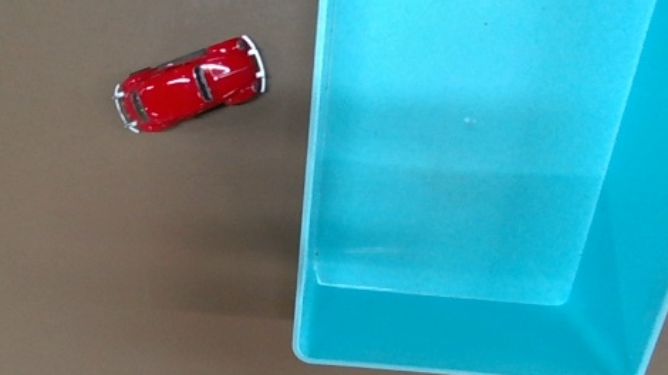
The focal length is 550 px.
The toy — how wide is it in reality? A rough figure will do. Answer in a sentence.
The physical width of the toy comes out to 4 cm.
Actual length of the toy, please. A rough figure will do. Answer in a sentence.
Along its longest axis, the toy measures 12 cm.
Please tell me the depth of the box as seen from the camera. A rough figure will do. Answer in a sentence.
The box sits 42 cm from the camera.
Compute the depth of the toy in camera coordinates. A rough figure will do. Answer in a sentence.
From the lens, the toy is about 40 cm away.
